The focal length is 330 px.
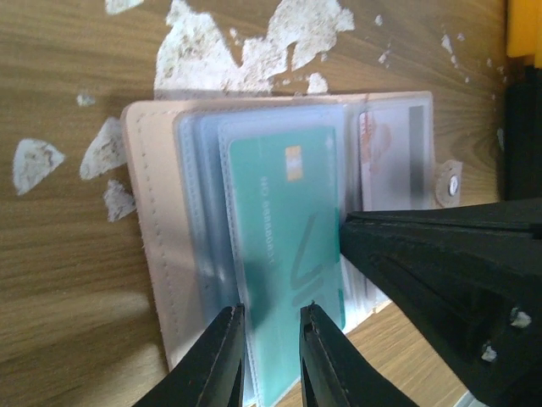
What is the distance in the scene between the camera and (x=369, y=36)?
0.14 metres

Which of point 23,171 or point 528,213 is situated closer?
point 23,171

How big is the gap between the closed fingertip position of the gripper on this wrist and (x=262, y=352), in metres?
0.02

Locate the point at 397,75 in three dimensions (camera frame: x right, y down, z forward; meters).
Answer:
(0.062, -0.064, 0.160)

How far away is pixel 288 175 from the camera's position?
10.6cm

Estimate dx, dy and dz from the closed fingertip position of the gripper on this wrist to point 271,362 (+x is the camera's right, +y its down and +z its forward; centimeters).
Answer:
(0.0, 1.7, 1.4)

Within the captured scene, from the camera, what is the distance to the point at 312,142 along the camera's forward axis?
0.373 ft

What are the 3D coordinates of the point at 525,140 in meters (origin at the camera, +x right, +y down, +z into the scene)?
(0.192, -0.050, 0.246)

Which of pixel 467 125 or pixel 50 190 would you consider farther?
pixel 467 125

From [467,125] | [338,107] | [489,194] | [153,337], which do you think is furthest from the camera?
[489,194]

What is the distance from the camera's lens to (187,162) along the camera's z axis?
0.09 metres

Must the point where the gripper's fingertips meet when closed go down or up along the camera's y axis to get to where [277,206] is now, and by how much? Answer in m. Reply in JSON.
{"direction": "up", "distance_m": 0.034}

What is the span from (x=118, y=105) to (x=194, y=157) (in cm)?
2.3

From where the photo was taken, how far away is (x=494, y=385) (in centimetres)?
10.8

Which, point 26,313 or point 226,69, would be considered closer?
point 26,313

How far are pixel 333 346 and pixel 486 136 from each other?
239 mm

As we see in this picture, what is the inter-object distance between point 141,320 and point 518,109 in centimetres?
29.1

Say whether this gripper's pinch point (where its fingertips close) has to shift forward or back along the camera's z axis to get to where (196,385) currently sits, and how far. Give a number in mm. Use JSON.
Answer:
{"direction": "back", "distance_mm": 39}

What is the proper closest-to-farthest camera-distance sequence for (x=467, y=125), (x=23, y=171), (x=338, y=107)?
1. (x=23, y=171)
2. (x=338, y=107)
3. (x=467, y=125)

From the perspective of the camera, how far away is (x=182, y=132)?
8.7 cm

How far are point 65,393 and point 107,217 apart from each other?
4.6 cm

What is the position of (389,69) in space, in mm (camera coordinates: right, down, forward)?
(56, -65, 155)

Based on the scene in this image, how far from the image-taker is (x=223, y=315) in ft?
0.28

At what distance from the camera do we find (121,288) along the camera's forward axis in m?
0.09

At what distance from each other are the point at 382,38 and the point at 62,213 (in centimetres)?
14.5

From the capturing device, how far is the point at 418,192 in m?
0.17
